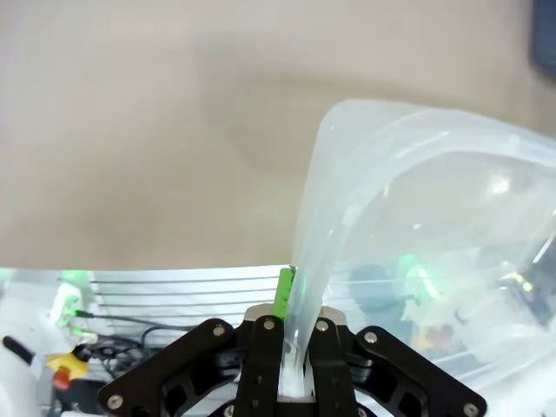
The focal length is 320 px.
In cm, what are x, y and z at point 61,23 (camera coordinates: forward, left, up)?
(19.0, 18.7, 16.4)

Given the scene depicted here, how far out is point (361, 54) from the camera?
255 millimetres

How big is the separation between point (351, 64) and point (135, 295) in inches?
20.08

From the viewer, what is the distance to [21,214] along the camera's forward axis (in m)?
0.268

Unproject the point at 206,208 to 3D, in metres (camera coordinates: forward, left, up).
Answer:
(0.309, 0.071, 0.004)

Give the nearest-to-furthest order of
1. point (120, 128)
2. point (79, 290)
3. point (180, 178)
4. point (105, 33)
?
point (105, 33) → point (120, 128) → point (180, 178) → point (79, 290)

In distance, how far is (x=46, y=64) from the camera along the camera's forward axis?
20.4 cm

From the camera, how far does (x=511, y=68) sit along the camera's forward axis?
28.0 cm

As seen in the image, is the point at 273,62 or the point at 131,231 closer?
the point at 273,62

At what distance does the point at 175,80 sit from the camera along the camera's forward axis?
24.1 centimetres

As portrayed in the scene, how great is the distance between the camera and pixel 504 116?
0.313 metres

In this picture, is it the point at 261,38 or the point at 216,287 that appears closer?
the point at 261,38

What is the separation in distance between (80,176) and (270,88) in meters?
0.200

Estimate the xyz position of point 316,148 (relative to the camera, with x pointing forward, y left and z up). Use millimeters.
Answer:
(284, -36, 59)

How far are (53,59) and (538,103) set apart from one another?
57.2 centimetres

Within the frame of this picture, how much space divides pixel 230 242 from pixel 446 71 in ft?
0.974

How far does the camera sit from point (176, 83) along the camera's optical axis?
24.3 cm

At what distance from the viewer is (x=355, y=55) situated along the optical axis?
0.835 ft

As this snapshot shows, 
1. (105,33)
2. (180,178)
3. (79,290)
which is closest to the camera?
(105,33)

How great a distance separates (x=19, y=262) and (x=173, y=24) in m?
0.331

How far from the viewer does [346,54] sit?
253mm

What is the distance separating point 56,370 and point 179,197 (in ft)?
1.909

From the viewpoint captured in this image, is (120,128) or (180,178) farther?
(180,178)
